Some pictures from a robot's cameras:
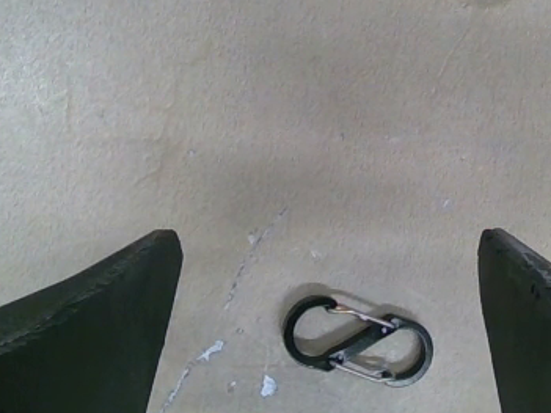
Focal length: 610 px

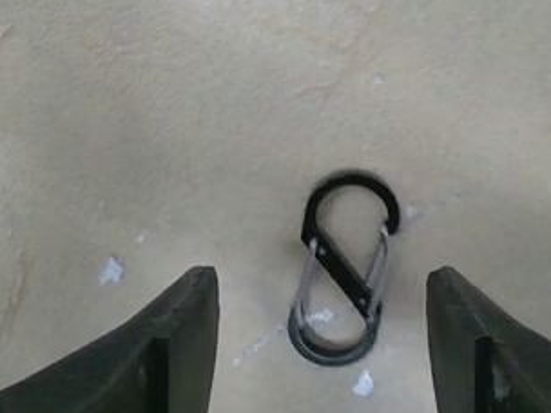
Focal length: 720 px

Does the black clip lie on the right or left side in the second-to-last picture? right
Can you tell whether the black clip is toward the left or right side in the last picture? right
